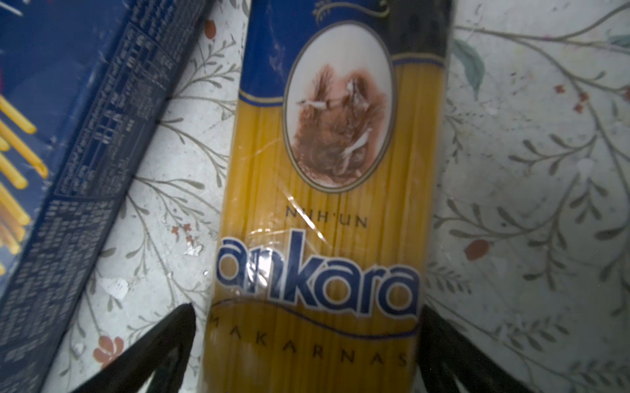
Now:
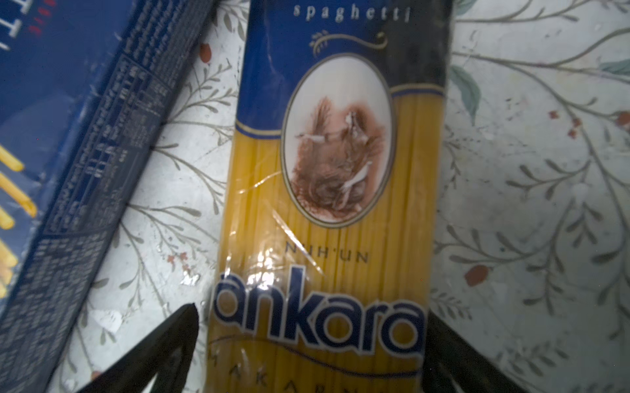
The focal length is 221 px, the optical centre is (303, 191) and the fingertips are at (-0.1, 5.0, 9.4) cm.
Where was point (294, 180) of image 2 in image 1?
[296, 146]
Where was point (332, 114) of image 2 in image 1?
[334, 81]
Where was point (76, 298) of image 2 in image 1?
[85, 264]
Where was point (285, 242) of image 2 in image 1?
[286, 207]
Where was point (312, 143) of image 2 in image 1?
[313, 109]
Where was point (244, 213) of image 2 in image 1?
[247, 179]
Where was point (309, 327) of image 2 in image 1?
[308, 290]
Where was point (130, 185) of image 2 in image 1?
[136, 157]
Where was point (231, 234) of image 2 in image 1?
[233, 201]
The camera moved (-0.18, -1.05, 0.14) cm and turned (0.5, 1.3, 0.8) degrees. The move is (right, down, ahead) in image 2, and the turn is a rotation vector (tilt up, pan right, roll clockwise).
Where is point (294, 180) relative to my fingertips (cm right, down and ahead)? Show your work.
Match in image 1: (296, 146)
Lens distortion: small
With the camera's turn undone = (296, 146) rotated by (-0.5, -1.3, -0.8) degrees = (290, 148)
Disparity in y = 148 - 180 = -32 px
Pixels from centre = 148 - 191 = -43 px
Depth = (focal length * move down - pixels from centre * move ahead) / disparity = (221 * (-1.05) - (-43) * 0.14) / (-32) = (-232.05 - (-6.02)) / (-32) = -226.03 / (-32) = 7.1 cm
Right of the camera = (x - centre x) * depth / focal length = (294 - 303) * 7.1 / 221 = -0.3 cm
Down from the camera = (y - centre y) * depth / focal length = (180 - 191) * 7.1 / 221 = -0.4 cm
From the fingertips = (right, down, depth) - fingertips = (-0.3, -0.4, 7.1) - (-0.1, 5.0, 9.4) = (-0.2, -5.4, -2.3) cm
If I closed now, would that point be between the fingertips? no
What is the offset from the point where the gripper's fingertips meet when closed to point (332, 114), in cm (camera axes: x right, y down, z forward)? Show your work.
Match in image 1: (334, 81)
Lens distortion: small, but non-square pixels can throw off triangulation
Depth by eye ≈ 7.7 cm
Right of the camera ≈ 1.0 cm
Down from the camera ≈ -2.5 cm
From the fingertips = (right, down, depth) - fingertips = (1.0, -2.5, 7.7) - (-0.1, 5.0, 9.4) = (1.1, -7.5, -1.7) cm
If I closed now, would that point be between the fingertips? no
